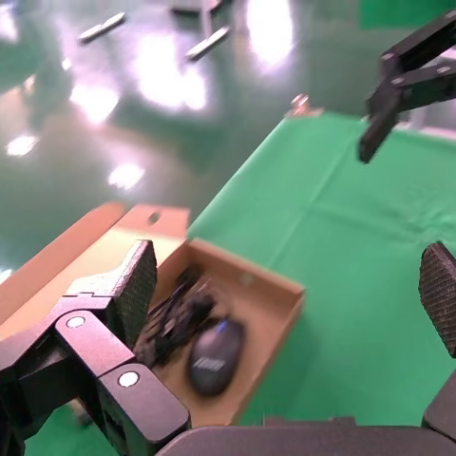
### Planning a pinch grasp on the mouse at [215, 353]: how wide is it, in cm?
5.6

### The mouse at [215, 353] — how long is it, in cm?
9.4

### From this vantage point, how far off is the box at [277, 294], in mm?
547

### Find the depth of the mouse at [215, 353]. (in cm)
48.1

